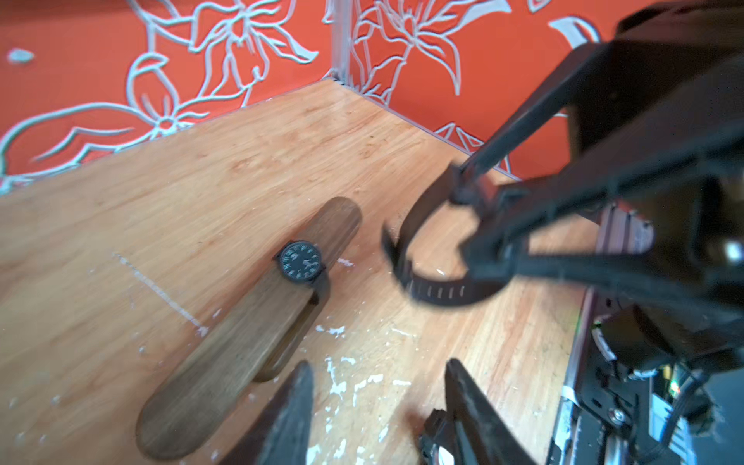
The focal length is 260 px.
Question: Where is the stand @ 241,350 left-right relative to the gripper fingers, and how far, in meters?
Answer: Left 0.120m.

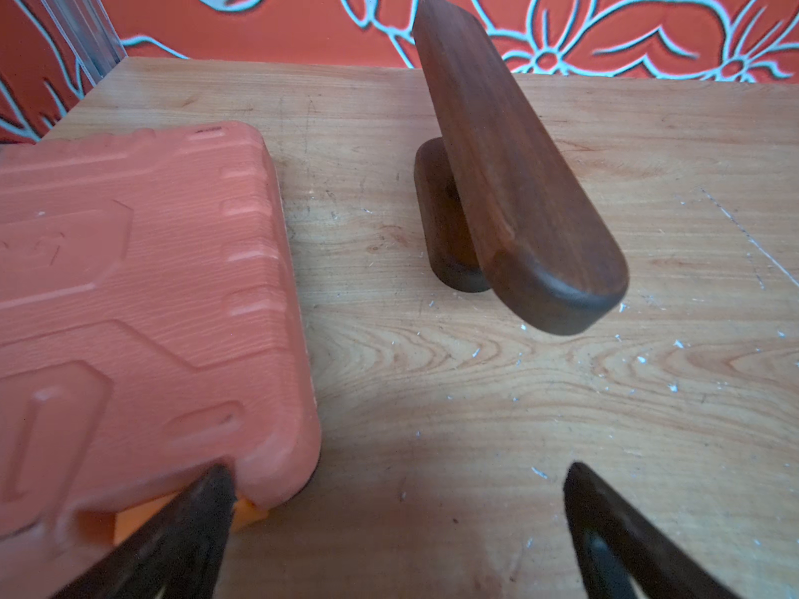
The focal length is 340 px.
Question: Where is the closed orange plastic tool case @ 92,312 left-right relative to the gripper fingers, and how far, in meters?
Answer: Left 0.107m.

